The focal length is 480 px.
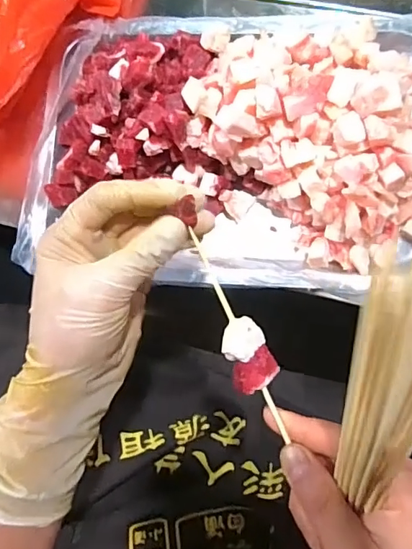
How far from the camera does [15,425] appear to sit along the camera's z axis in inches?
10.16

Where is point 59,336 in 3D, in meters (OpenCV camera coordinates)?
(-0.073, 0.029, 0.245)

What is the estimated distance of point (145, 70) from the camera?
1.074ft

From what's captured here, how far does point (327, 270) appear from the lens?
1.115 feet

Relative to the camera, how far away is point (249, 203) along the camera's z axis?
362 mm

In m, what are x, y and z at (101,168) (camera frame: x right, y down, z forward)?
(-0.076, -0.079, 0.345)

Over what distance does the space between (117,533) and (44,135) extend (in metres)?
0.302

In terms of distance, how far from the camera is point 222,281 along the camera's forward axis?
345mm

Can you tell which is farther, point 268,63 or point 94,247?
point 268,63

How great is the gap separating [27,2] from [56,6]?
21mm

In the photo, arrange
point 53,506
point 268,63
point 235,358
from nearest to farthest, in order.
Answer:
point 235,358
point 53,506
point 268,63

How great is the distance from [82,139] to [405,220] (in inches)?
9.40

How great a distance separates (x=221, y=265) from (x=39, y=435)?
0.160 m

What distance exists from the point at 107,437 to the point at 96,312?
22.6cm

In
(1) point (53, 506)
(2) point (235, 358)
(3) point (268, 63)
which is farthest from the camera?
(3) point (268, 63)

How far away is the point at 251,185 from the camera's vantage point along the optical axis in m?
0.355

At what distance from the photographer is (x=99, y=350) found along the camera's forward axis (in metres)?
0.254

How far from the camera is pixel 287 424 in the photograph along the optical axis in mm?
257

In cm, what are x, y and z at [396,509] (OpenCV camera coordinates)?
(8.7, 10.5, 23.2)

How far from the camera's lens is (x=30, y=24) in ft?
1.094

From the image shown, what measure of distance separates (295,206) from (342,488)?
0.179 metres
